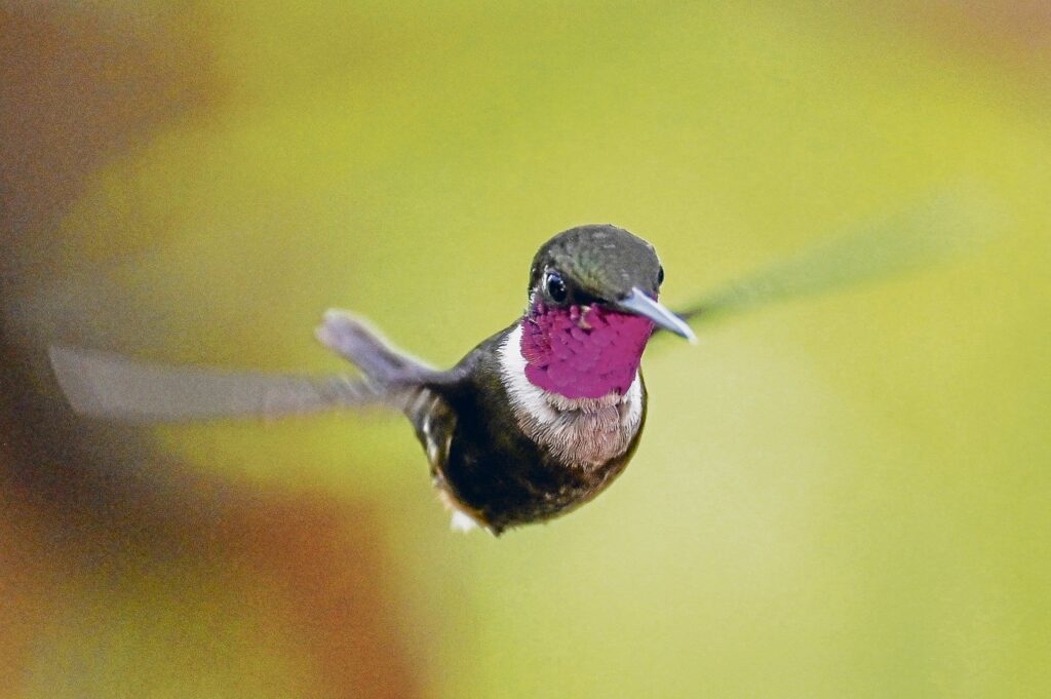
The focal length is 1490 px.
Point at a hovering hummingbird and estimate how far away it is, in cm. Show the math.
Location: (511, 381)
Endpoints: (82, 412), (946, 248)
Span in pixels = sqrt((946 - 82)^2 + (412 - 248)^2) = 879 px
Real span ≈ 8.2 cm
Distance = focal length * real span / span in pixels = 1490 * 8.2 / 879 = 13.9 cm
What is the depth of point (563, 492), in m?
0.147
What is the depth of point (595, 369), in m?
0.137
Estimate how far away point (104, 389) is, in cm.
10.9
